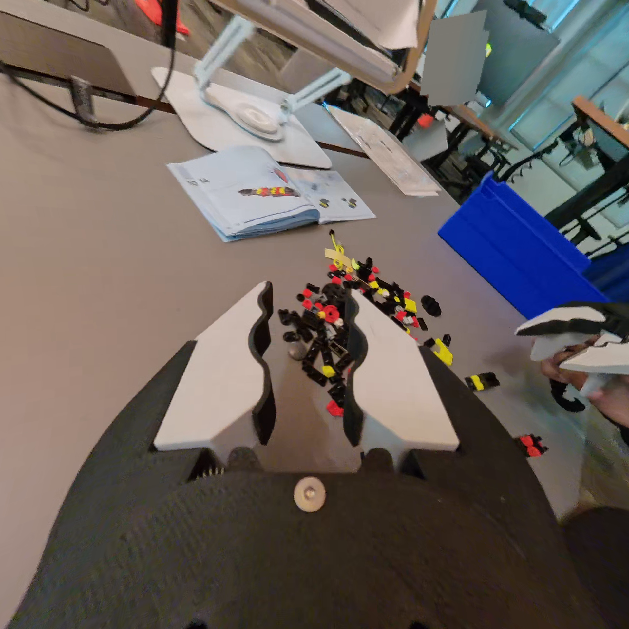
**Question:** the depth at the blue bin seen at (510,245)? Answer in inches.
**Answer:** About 17.4 in

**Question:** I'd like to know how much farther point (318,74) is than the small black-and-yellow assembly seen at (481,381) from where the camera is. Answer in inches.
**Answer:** About 76.3 in

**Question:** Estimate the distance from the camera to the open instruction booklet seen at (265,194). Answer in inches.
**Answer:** About 10.8 in

